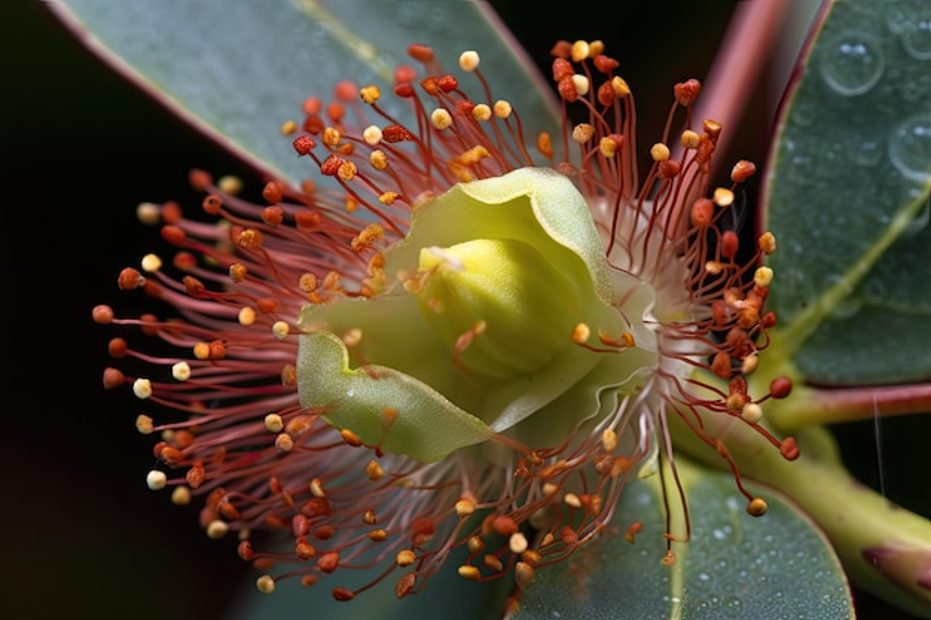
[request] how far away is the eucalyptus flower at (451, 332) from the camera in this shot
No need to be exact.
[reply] around 10 centimetres
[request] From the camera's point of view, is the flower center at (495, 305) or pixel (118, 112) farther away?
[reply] pixel (118, 112)
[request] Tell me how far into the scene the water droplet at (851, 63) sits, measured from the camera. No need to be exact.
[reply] around 10 centimetres
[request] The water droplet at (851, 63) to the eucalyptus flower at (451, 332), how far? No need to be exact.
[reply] around 3 centimetres
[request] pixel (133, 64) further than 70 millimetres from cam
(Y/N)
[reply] Y
